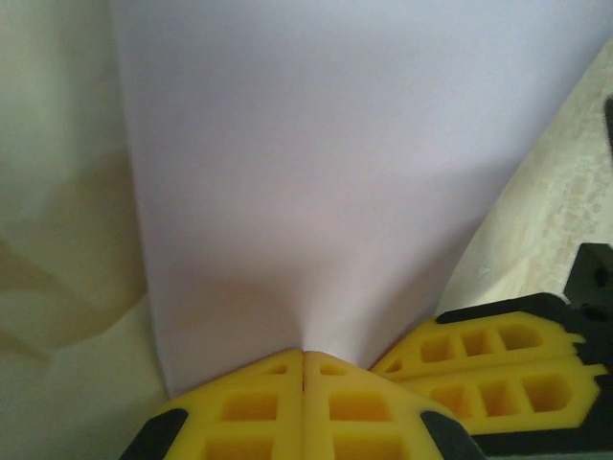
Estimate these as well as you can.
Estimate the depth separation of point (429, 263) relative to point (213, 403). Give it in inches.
2.5
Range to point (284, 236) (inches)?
3.2
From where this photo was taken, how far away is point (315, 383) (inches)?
2.9
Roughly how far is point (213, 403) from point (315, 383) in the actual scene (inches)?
0.8
